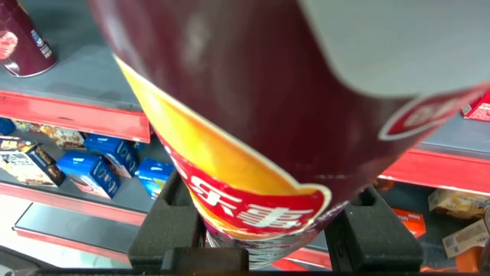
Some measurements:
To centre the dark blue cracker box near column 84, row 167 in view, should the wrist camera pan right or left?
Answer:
Left.
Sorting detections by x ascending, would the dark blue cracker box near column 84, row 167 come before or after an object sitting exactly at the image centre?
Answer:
Before.
